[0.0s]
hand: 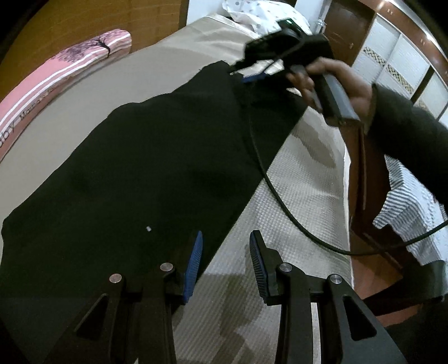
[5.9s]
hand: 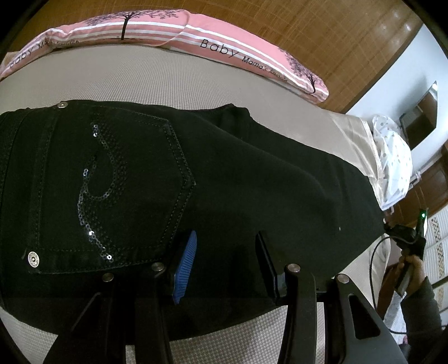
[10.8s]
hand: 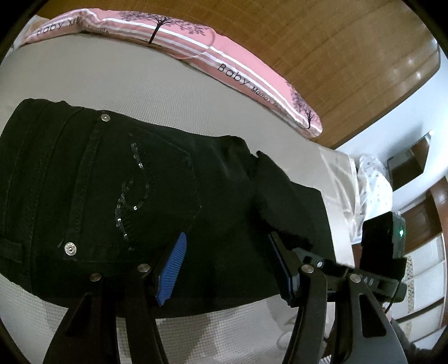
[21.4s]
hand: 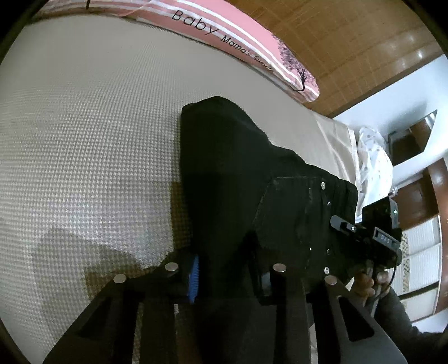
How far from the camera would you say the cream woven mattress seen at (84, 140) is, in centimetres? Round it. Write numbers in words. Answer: ten centimetres
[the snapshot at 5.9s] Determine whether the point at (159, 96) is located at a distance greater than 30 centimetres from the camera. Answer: no
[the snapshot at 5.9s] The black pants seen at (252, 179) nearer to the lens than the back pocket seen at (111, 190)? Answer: no
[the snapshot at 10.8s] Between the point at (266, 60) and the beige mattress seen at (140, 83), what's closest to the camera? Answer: the beige mattress seen at (140, 83)
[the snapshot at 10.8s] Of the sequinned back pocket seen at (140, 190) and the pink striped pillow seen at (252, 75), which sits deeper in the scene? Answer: the pink striped pillow
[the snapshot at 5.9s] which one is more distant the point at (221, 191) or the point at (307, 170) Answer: the point at (307, 170)
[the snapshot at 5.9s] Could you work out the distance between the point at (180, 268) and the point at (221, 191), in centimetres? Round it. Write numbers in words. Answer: nine centimetres
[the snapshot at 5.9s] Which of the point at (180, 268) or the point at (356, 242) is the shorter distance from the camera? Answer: the point at (180, 268)
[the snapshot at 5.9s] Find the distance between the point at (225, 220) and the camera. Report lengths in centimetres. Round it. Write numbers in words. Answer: fourteen centimetres
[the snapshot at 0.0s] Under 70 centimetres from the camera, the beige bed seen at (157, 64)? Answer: yes
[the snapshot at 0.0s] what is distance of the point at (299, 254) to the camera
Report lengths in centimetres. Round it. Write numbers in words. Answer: fifteen centimetres
